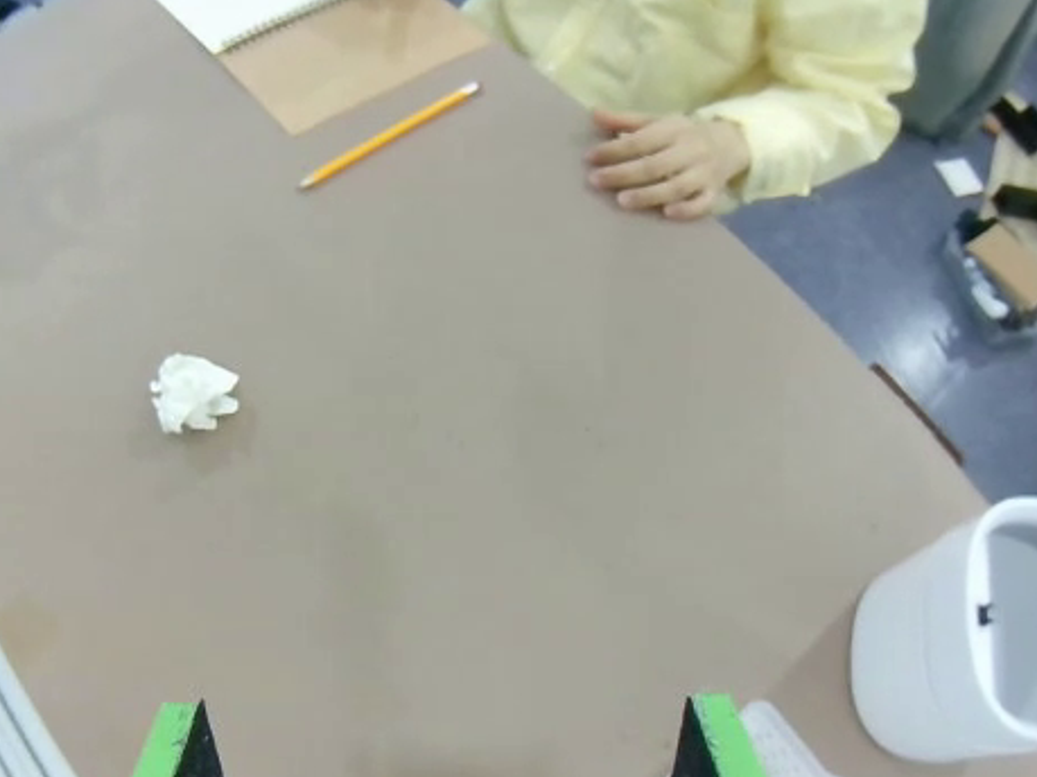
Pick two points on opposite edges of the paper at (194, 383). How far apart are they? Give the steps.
Physical span ≈ 4.5 cm
Edge pixels: (194, 358), (194, 428)
Span in pixels = 428 - 358 = 70 px
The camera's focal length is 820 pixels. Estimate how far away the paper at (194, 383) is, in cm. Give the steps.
Distance from the camera = focal length × physical span / span in pixels = 820 × 4.5 / 70 = 52.7 cm
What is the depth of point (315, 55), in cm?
64.7
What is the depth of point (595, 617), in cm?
48.6
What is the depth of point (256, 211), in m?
0.583
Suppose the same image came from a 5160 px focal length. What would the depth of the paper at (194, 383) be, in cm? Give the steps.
Distance from the camera = focal length × physical span / span in pixels = 5160 × 4.5 / 70 = 331.7 cm
